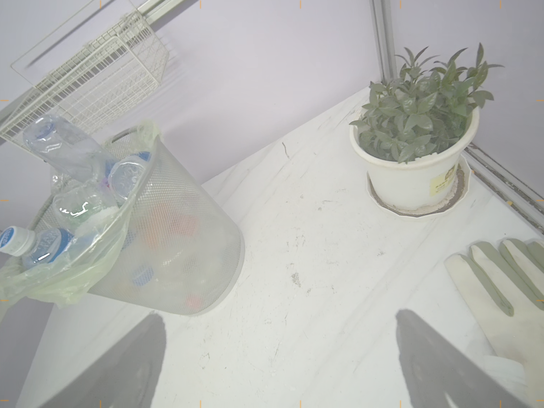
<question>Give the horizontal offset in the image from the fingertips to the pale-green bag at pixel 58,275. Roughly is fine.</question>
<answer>left 10 inches</answer>
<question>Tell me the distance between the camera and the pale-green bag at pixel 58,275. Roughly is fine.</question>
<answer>11 inches</answer>
